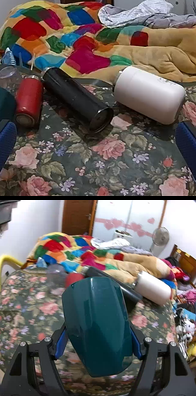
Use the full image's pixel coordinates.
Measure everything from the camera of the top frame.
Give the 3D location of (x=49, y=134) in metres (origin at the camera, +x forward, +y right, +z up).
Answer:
(0.384, -0.101, -0.077)

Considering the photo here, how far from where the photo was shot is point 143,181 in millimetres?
296

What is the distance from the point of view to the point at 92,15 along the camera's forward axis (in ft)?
3.536

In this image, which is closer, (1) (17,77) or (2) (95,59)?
(1) (17,77)

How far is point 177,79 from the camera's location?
614 millimetres

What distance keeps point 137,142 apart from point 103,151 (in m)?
0.067

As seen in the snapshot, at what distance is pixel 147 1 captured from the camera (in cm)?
101.5

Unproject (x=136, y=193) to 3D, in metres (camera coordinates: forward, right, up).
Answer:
(0.281, 0.063, -0.160)

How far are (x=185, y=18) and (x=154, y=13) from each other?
0.636ft

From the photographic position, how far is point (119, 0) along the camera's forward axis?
202.0cm

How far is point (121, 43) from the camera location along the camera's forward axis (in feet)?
2.727

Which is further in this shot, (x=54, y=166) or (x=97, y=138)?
(x=97, y=138)

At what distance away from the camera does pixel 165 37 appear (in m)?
0.727

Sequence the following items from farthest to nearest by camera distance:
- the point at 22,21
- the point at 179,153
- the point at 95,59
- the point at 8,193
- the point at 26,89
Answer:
the point at 22,21, the point at 95,59, the point at 26,89, the point at 179,153, the point at 8,193

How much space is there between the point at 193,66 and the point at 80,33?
569 millimetres

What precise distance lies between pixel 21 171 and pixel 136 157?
21.3cm

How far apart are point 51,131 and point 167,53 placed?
513 millimetres

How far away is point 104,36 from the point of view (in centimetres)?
87.3

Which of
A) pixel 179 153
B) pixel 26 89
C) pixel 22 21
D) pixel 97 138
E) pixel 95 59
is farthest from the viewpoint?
pixel 22 21

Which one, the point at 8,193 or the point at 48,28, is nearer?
the point at 8,193

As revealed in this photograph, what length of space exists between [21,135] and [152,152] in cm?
26.8

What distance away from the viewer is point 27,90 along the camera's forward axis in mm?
400

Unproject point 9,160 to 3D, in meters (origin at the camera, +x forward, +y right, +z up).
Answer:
(0.336, -0.173, -0.130)
